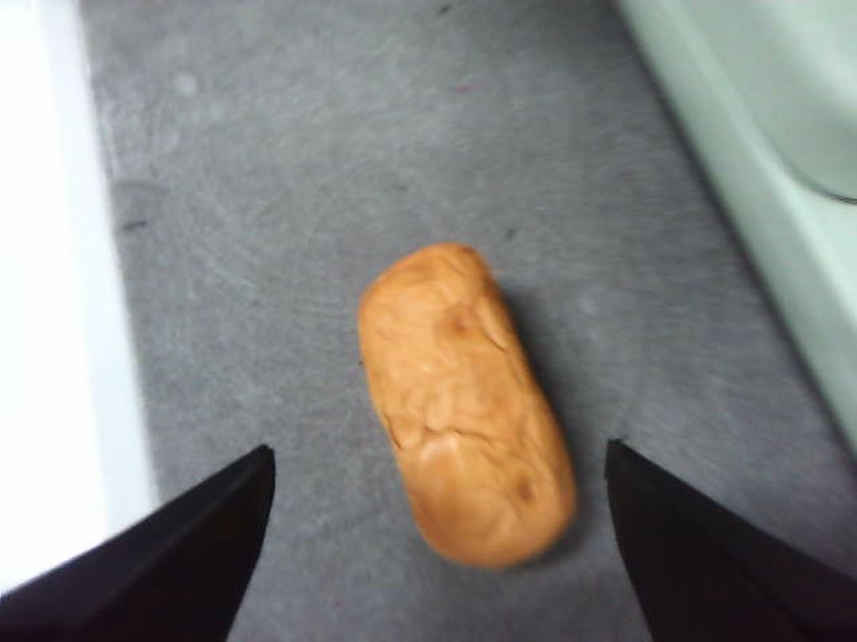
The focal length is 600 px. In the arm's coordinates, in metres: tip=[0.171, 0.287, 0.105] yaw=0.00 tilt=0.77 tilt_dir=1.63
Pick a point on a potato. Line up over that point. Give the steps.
Potato: pixel (461, 403)
Where the gripper would land: (448, 485)
Gap right in the image ≈ 0.003 m
Gap up in the image ≈ 0.020 m
Image right, in the arm's axes = (cos(yaw), sin(yaw)) = (cos(0.00), sin(0.00)) = (1.000, 0.000)
Image up, in the arm's axes = (-sin(yaw), cos(yaw)) = (0.000, 1.000)
Move = gap right × image right + gap up × image up = 0.003 × (1.000, 0.000) + 0.020 × (0.000, 1.000) = (0.003, 0.020) m
Target = tip + move = (0.171, 0.287) + (0.003, 0.020) = (0.174, 0.307) m
Length of the move = √(0.003² + 0.020²) = 0.02022 m
Lined up before moving (within 0.02 m)? 0.02022 ≥ 0.02, so no
